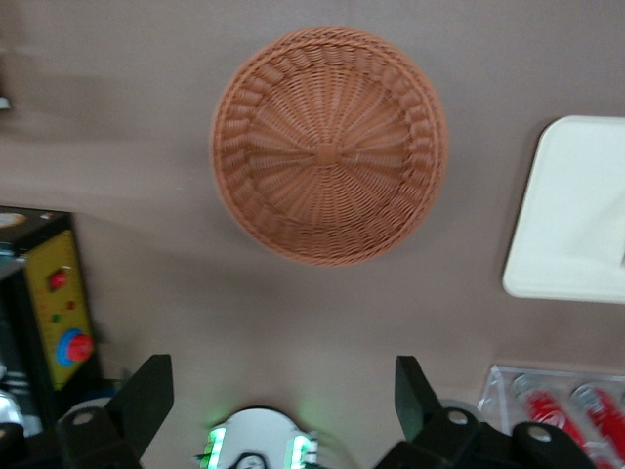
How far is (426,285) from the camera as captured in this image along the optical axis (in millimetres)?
593

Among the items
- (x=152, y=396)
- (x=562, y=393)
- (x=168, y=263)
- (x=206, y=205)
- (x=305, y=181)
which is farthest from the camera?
(x=562, y=393)

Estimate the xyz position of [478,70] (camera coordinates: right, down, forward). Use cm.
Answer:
(20.3, -21.0, 46.9)

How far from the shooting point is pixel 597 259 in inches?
22.00

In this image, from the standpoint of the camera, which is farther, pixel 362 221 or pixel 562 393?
pixel 562 393

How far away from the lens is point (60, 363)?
0.57m

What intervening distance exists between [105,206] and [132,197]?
0.05 m

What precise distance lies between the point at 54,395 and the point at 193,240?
0.31 meters

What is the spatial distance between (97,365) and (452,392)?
0.65 m

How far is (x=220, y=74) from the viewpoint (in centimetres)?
48.8

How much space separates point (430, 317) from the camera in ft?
2.02

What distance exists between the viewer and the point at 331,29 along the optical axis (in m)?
0.41

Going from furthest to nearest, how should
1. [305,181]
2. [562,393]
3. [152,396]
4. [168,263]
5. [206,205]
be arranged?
[562,393]
[168,263]
[206,205]
[305,181]
[152,396]

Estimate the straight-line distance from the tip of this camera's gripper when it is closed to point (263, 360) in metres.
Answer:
0.54

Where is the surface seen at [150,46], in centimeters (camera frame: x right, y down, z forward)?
(-20.9, -24.6, 47.9)

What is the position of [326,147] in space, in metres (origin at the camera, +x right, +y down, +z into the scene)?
(0.015, -0.123, 0.502)

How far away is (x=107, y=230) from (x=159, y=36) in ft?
0.96

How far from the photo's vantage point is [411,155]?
50.0 cm

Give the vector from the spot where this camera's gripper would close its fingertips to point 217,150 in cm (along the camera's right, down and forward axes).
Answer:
(-11.0, -16.3, 30.9)

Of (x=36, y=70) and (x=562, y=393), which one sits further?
(x=562, y=393)

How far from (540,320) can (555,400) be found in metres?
0.13

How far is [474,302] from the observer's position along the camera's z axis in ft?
1.97

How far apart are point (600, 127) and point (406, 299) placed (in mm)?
348

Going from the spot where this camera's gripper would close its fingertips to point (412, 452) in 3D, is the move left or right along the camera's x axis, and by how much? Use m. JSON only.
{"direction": "right", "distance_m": 0.034}

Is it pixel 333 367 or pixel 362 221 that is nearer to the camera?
pixel 362 221

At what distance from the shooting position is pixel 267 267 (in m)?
0.60

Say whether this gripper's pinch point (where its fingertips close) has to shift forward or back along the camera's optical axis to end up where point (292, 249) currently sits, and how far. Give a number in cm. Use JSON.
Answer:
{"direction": "forward", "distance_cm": 36.5}
